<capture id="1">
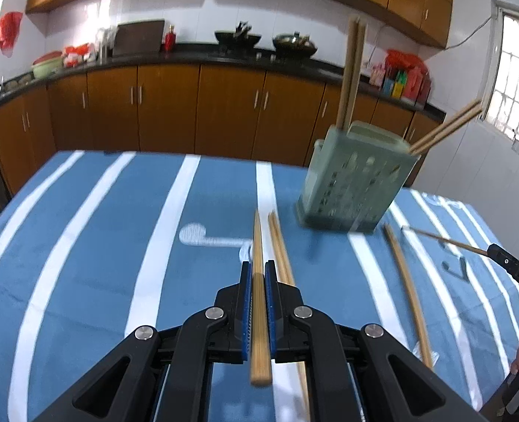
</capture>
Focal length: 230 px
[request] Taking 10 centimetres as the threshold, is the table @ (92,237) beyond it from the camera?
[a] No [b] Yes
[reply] b
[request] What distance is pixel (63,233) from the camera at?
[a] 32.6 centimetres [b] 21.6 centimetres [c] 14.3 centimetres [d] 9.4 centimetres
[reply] b
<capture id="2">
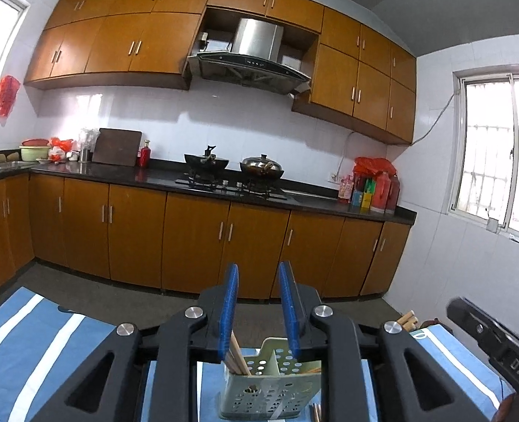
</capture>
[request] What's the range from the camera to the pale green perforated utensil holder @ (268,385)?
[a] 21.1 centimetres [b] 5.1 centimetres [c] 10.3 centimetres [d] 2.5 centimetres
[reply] a
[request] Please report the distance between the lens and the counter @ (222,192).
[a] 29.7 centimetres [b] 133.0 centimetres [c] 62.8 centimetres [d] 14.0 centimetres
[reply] b
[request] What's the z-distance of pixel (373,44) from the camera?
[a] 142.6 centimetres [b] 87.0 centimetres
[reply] a
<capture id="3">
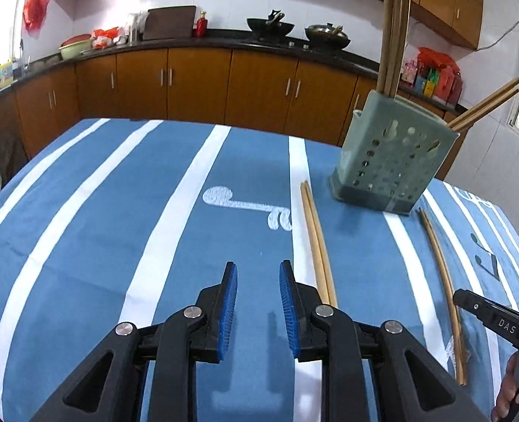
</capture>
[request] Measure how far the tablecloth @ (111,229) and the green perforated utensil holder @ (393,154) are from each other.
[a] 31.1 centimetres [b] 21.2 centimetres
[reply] a
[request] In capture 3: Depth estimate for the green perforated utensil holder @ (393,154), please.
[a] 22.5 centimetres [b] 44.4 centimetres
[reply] a
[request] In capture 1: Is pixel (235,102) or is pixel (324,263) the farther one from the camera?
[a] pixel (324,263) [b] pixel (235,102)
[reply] b
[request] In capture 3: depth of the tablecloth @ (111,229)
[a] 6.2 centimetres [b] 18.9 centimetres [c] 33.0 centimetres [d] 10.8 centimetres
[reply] b
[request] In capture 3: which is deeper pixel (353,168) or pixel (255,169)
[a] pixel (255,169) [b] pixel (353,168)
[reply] a
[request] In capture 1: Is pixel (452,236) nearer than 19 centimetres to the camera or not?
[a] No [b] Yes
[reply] a
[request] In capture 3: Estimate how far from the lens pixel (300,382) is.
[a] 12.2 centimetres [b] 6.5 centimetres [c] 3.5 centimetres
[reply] a
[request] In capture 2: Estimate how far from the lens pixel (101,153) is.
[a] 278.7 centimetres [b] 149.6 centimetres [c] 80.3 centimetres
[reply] b
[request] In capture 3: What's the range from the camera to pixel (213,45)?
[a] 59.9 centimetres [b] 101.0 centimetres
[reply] b
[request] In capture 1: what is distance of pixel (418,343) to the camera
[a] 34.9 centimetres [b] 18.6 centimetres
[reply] b
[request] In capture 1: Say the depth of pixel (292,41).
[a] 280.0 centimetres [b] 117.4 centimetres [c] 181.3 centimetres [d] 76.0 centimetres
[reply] b
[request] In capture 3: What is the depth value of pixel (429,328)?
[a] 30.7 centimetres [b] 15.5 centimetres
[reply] b
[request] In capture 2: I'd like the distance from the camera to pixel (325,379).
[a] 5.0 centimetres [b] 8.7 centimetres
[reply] a
